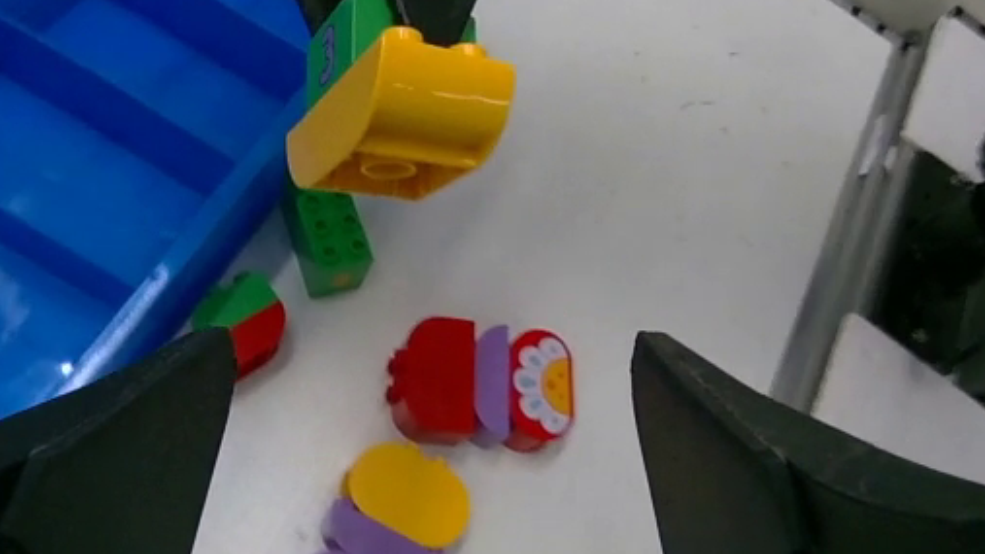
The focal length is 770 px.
What's the horizontal offset of the yellow-orange lego @ x=416, y=113 from the tool tip in this view? That's 0.3 cm to the left.
Is the green brick @ x=243, y=298 to your left, gripper-wise? Yes
How much further along its pointing direction must the tool tip go to reach the level of the green brick @ x=243, y=298? Around 15.1 cm forward.
How far ahead of the fingertips, along the approach axis, is the yellow-orange lego @ x=416, y=113? 4.1 cm or so.
